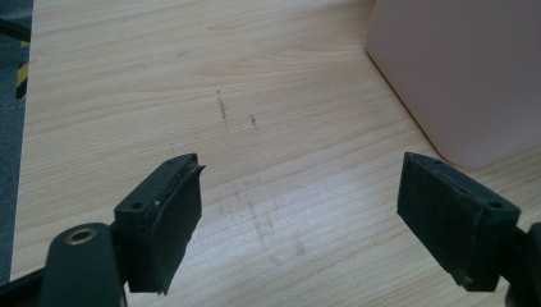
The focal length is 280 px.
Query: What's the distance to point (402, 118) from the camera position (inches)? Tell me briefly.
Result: Roughly 8.6 inches from the viewpoint.
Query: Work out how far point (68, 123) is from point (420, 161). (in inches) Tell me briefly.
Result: 9.6 inches or so.
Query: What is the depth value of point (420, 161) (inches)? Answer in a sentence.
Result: It's roughly 3.5 inches from the lens.
